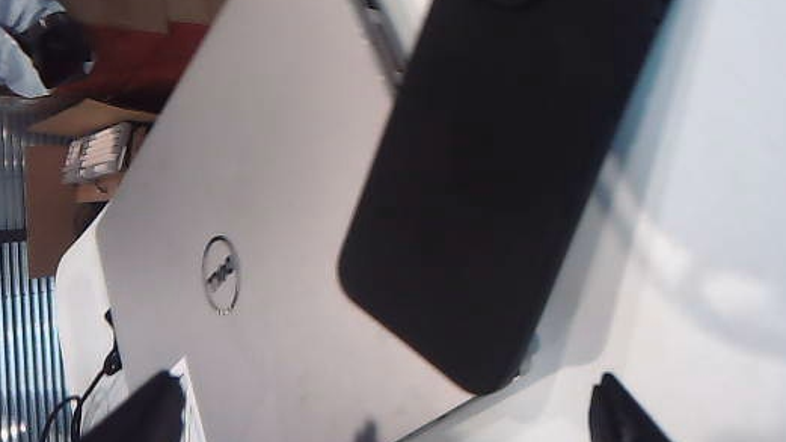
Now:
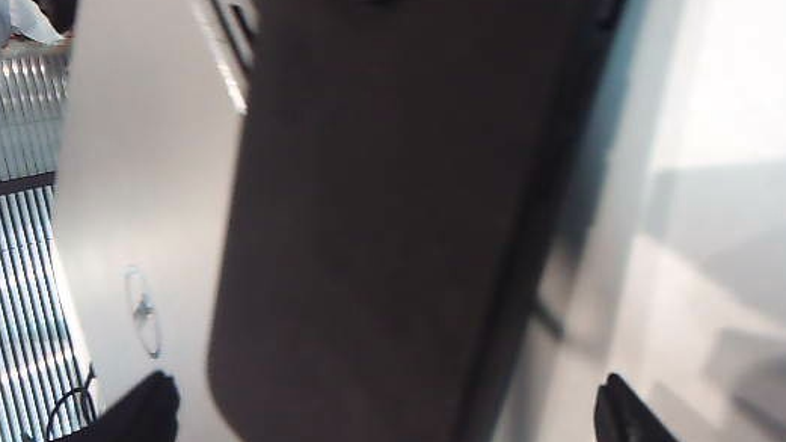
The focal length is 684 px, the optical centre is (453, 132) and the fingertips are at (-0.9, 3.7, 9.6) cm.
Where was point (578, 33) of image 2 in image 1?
[642, 22]
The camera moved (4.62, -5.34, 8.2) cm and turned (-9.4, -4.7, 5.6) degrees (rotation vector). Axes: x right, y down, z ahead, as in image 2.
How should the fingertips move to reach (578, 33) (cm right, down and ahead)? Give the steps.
Same point in image 1: (642, 22)
Lens distortion: small
Without the rotation = (642, 22) rotated by (9.4, 4.7, -5.6) degrees = (696, -124)
Disparity in y = -124 − 33 = -157 px
Pixels from centre = -124 − 132 = -256 px
Depth = (focal length × move down − pixels from centre × move ahead) ÷ disparity = (684 × (-5.34) − (-256) × 8.2) ÷ (-157) = (-3652.56 − (-2099.2)) ÷ (-157) = -1553.36 ÷ (-157) = 9.9 cm
Right of the camera = (x − centre x) × depth ÷ focal length = (578 − 453) × 9.9 ÷ 684 = 1.8 cm
Down from the camera = (y − centre y) × depth ÷ focal length = (33 − 132) × 9.9 ÷ 684 = -1.4 cm
Offset = (right, down, depth) − fingertips = (1.8, -1.4, 9.9) − (-0.9, 3.7, 9.6) = (2.7, -5.1, 0.3) cm
If I closed now, would that point be between the fingertips? no
